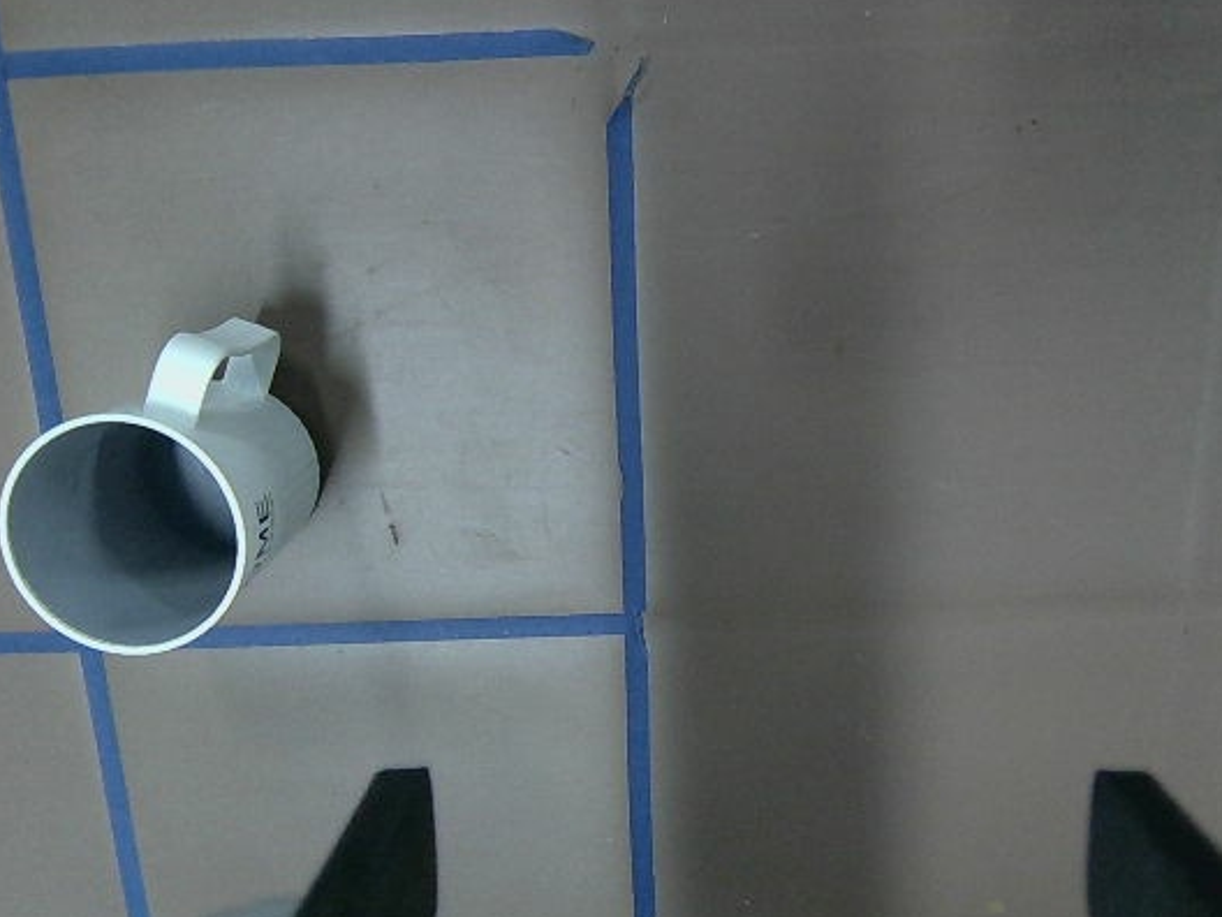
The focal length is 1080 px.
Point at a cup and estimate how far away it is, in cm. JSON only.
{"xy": [142, 512], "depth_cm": 43.9}
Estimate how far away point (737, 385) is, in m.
0.445
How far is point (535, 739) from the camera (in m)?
0.485
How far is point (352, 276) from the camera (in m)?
0.433
